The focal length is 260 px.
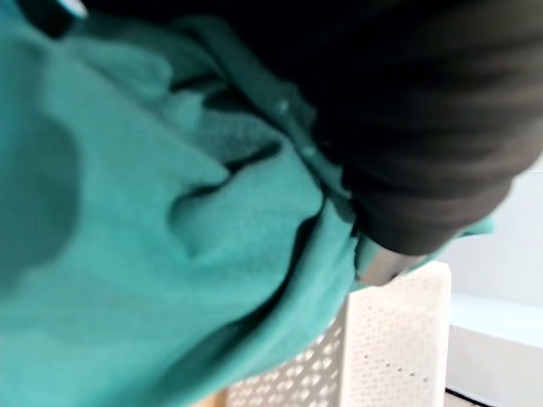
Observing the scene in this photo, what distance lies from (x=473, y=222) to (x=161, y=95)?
100 mm

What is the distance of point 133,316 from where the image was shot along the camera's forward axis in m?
0.064

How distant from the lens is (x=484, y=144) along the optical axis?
0.065 meters

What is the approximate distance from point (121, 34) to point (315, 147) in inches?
2.25

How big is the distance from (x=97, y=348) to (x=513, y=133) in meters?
0.117

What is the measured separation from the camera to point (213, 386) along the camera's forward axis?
7.4cm

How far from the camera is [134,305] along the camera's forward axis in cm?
6.3

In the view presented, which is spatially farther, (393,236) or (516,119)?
(393,236)

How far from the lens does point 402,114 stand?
0.213 feet

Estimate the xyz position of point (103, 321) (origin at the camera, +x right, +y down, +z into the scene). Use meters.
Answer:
(-0.042, 0.027, 0.063)

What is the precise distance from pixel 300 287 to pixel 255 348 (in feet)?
0.073

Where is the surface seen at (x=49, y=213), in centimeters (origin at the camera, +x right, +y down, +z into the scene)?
(-4.9, 0.0, 5.5)

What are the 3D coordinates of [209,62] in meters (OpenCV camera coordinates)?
(-0.019, -0.041, 0.071)

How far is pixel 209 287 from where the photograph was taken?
68 millimetres

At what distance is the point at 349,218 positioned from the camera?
0.275ft

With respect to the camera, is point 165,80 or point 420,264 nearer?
point 165,80

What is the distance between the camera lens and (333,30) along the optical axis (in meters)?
0.061

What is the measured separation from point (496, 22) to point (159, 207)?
0.265ft

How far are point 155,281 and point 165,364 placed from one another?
28mm

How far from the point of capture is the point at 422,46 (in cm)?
5.5
